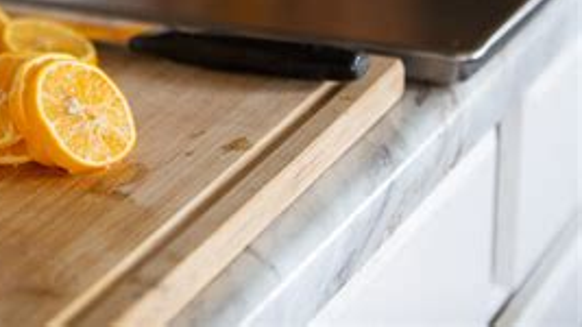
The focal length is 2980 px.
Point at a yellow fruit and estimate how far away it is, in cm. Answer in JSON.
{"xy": [81, 116], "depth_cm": 152.8}
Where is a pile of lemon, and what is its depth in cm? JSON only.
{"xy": [1, 97], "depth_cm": 156.1}
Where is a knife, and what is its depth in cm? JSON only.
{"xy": [171, 42], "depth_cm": 167.0}
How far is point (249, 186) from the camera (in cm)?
150.8
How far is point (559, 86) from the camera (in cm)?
185.8
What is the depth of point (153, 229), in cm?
146.1
